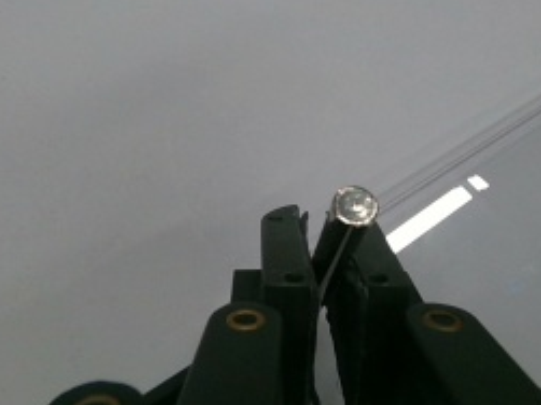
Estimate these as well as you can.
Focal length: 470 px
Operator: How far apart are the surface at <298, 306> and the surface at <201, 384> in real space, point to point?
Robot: 2.6 cm
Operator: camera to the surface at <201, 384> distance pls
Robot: 5.9 cm
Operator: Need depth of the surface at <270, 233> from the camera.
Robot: 10.2 cm
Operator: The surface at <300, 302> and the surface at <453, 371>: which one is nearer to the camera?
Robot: the surface at <453, 371>
